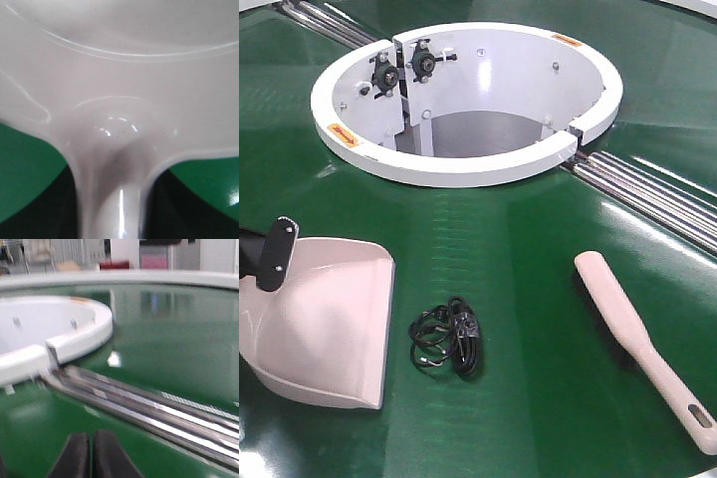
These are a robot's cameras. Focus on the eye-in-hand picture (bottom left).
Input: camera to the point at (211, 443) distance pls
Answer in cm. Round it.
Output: 45cm
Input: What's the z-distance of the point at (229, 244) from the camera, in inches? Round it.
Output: 139in
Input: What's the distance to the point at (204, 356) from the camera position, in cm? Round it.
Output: 72cm
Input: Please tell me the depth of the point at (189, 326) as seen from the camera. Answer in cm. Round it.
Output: 90cm
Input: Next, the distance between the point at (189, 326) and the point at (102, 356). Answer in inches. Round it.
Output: 10in
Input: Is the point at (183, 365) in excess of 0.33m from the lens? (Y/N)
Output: Y
